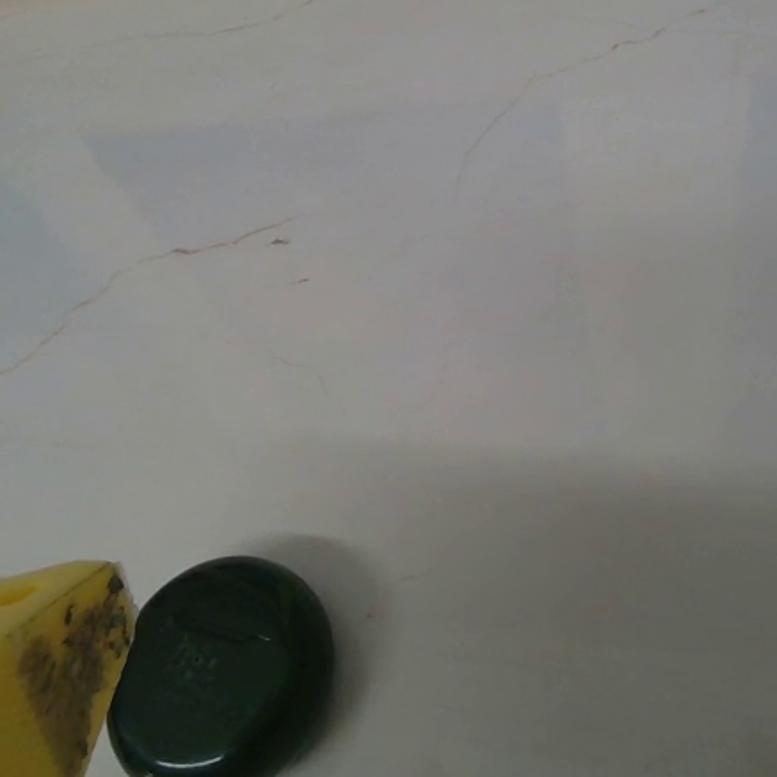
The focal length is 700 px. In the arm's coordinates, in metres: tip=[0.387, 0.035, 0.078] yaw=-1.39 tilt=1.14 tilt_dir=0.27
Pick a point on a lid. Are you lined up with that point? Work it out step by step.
Lid: pixel (223, 692)
Spot straight below the gripper: (536, 704)
Gap right in the image ≈ -0.062 m
Gap up in the image ≈ 0.000 m
Image right, in the arm's axes = (cos(yaw), sin(yaw)) = (cos(-1.39), sin(-1.39)) = (0.180, -0.984)
Image up, in the arm's axes = (-sin(yaw), cos(yaw)) = (0.984, 0.180)
Move = gap right × image right + gap up × image up = -0.062 × (0.180, -0.984) + 0.000 × (0.984, 0.180) = (-0.011, 0.061) m
Target = tip + move = (0.387, 0.035) + (-0.011, 0.061) = (0.376, 0.096) m
Length of the move = √((-0.011)² + 0.061²) = 0.062 m
Lined up (within 0.02 m)? 0.062 ≥ 0.02, so no
